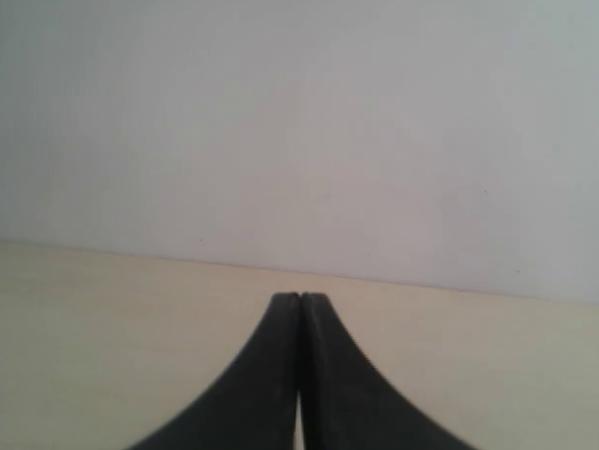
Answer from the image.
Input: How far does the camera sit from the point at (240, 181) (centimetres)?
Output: That's 63.7cm.
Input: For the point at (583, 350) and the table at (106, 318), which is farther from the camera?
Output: The point at (583, 350) is the farther one.
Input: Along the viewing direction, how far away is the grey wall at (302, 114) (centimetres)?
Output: About 60.6cm from the camera.
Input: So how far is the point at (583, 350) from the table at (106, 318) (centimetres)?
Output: Close to 60.3cm.
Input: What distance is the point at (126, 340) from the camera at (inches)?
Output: The point at (126, 340) sits about 19.8in away.
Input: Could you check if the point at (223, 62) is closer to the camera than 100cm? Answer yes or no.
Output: Yes.
